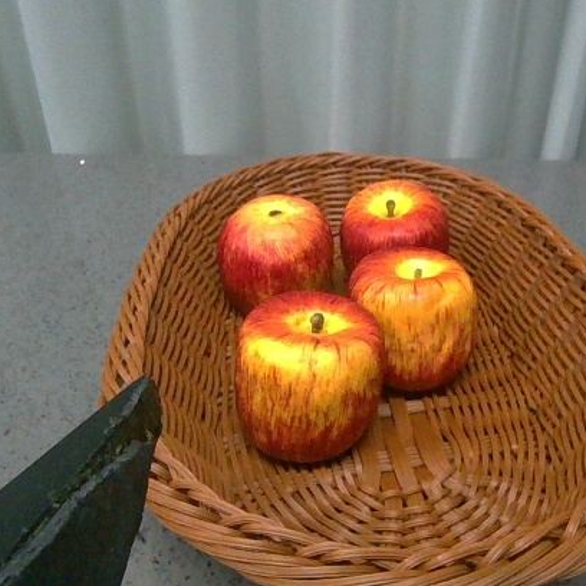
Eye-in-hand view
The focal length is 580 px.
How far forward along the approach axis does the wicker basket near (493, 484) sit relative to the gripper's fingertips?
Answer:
3.5 inches
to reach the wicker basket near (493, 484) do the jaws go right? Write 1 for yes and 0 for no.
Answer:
1
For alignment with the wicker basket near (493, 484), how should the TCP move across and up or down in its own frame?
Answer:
right by 2.3 inches; down by 5.4 inches
